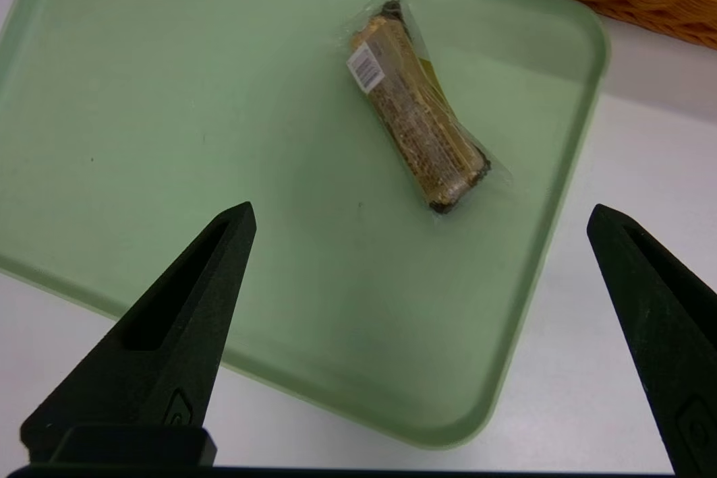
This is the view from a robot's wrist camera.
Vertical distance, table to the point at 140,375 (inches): 7.8
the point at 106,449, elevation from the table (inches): 8.2
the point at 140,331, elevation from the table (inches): 7.4
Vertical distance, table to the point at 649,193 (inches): 0.0
